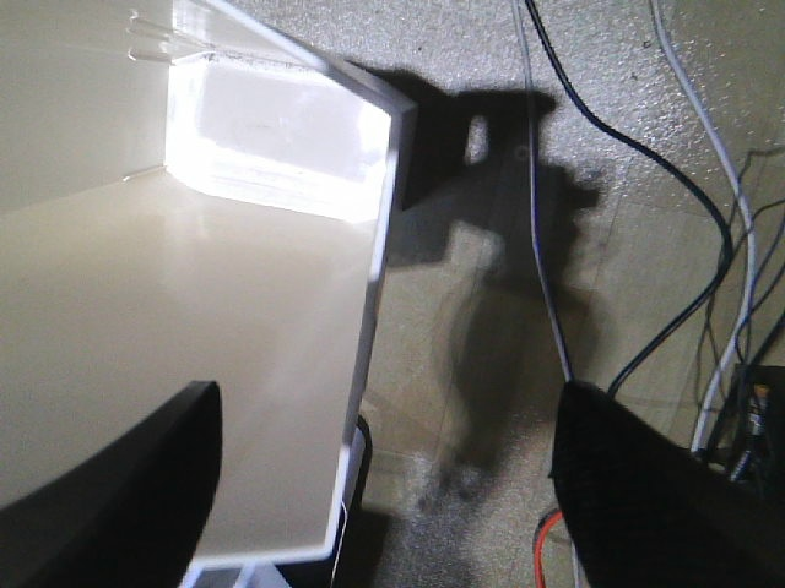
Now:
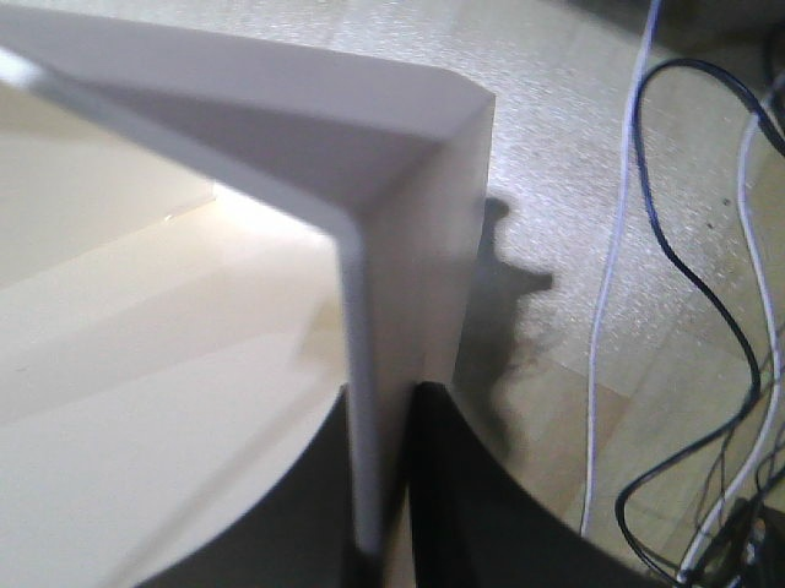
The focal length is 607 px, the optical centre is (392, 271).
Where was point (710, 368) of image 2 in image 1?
[672, 235]
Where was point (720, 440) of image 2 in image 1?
[703, 308]
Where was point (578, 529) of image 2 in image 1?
hidden
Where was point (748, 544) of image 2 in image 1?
[751, 415]
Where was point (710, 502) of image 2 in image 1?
[707, 376]
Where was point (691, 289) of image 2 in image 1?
[630, 155]
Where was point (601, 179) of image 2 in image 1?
[500, 57]
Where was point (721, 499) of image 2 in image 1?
[718, 369]
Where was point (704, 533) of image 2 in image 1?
[707, 410]
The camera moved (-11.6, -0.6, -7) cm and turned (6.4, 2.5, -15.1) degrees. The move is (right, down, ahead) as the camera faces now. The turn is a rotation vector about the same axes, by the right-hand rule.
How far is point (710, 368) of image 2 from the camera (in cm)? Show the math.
Same point in image 1: (672, 235)
Lens distortion: small
Corrected for the turn = (672, 235) rotated by (-6.4, -2.5, 15.1) degrees = (633, 372)
Shift in x = 633 - 710 = -77 px
Pixels from centre = 633 - 392 = 241 px
Depth = (focal length * move right - pixels from centre * move ahead) / shift = (607 * (-11.6) - 241 * (-7)) / (-77) = (-7041.2 - (-1687)) / (-77) = -5354.2 / (-77) = 69.5 cm
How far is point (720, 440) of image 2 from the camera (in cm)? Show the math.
Same point in image 1: (703, 308)
Lens distortion: small
Corrected for the turn = (703, 308) rotated by (-6.4, -2.5, 15.1) degrees = (647, 451)
Shift in x = 647 - 720 = -73 px
Pixels from centre = 647 - 392 = 255 px
Depth = (focal length * move right - pixels from centre * move ahead) / shift = (607 * (-11.6) - 255 * (-7)) / (-73) = (-7041.2 - (-1785)) / (-73) = -5256.2 / (-73) = 72.0 cm
